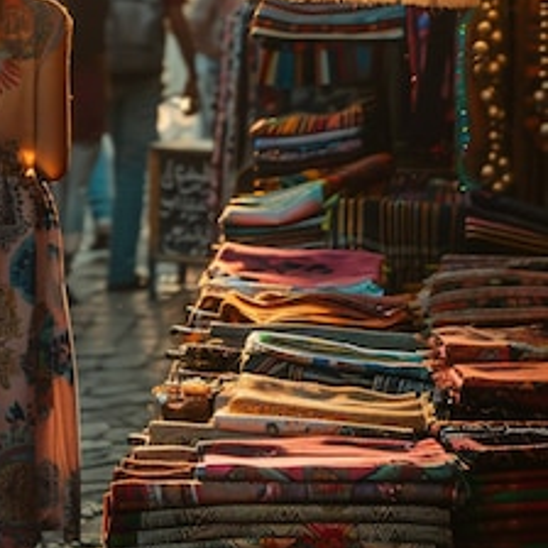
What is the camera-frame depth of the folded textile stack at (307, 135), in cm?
1341.0
